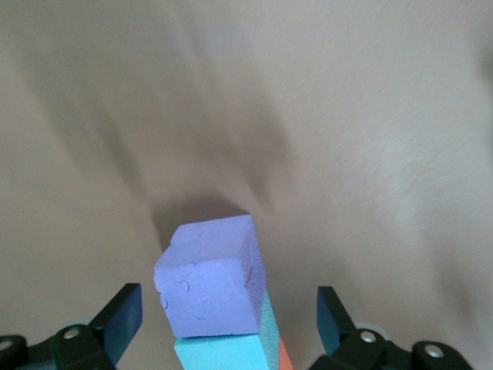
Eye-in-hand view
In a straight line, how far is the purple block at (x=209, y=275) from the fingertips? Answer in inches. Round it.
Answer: 1 in
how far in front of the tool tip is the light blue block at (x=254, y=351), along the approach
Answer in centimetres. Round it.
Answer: 3 cm
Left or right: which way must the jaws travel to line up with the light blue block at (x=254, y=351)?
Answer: right
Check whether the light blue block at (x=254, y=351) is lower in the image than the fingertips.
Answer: yes
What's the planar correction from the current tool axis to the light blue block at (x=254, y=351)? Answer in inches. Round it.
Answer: 1 in right and 2 in down
